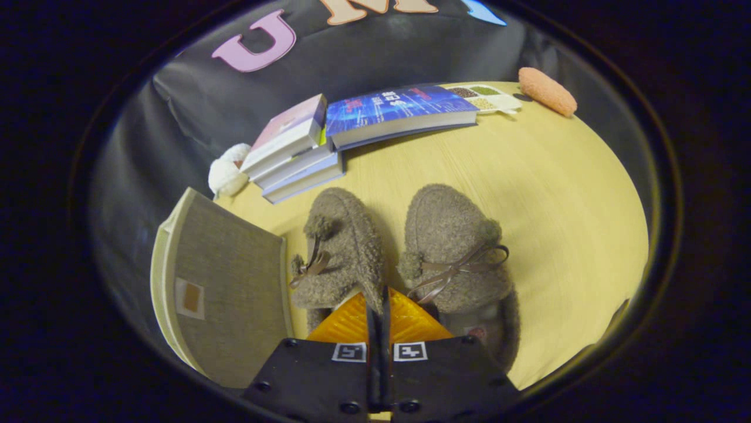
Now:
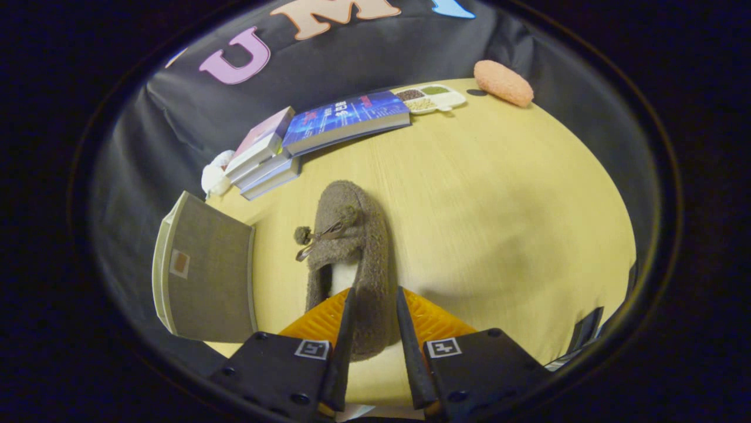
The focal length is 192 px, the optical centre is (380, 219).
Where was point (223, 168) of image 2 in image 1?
[236, 163]
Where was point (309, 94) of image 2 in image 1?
[337, 84]
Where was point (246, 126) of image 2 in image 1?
[262, 117]
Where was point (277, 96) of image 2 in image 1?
[299, 85]
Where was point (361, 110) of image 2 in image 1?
[421, 102]
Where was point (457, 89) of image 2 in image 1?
[506, 92]
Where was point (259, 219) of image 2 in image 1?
[290, 227]
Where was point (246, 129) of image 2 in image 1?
[263, 120]
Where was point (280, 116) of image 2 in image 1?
[312, 103]
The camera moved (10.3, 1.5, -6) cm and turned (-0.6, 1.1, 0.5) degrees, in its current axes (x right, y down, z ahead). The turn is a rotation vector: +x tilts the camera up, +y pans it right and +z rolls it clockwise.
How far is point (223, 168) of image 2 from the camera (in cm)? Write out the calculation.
Match in image 1: (236, 163)
Lens distortion: too large to triangulate
Estimated depth ~ 41.3 cm
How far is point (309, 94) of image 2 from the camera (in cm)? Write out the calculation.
Match in image 1: (337, 84)
Lens distortion: too large to triangulate
Estimated depth ~ 51.6 cm
